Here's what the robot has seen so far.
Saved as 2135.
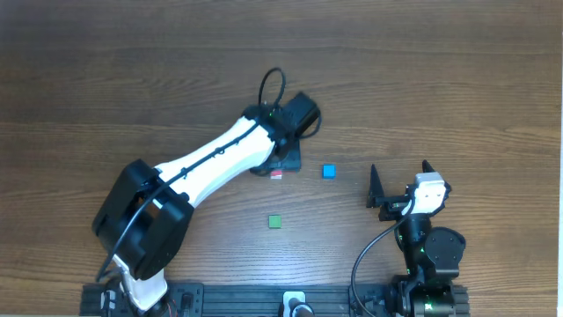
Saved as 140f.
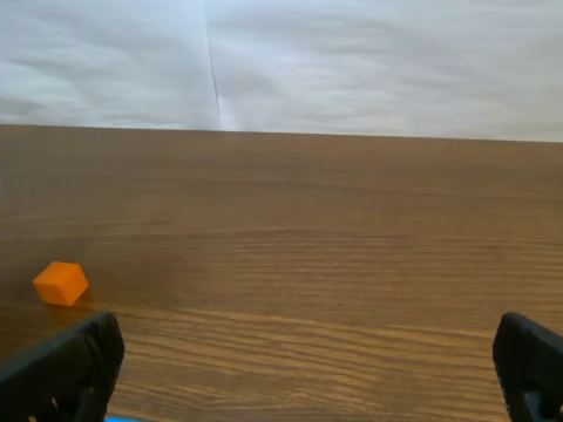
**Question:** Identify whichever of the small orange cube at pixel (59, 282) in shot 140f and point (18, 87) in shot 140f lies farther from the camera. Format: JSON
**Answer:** {"value": "point (18, 87) in shot 140f"}

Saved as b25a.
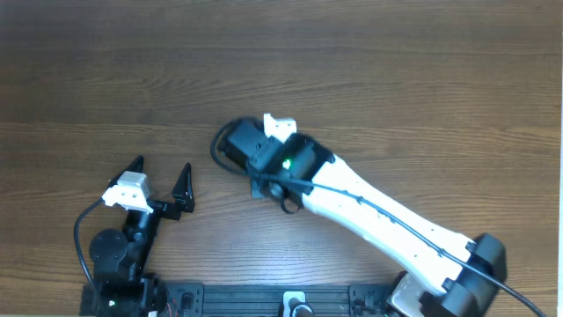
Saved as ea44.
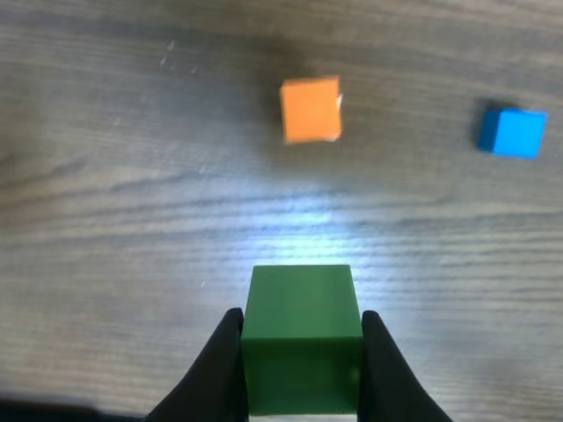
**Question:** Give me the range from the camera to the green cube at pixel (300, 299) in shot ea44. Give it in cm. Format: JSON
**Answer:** {"value_cm": 9.0}

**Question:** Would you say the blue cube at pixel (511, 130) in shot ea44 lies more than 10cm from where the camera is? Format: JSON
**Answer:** {"value": true}

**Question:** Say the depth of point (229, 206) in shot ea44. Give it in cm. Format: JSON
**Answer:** {"value_cm": 27.0}

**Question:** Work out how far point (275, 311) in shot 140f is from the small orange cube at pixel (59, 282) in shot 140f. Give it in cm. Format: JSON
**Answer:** {"value_cm": 18.4}

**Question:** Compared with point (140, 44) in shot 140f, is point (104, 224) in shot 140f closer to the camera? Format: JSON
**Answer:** {"value": true}

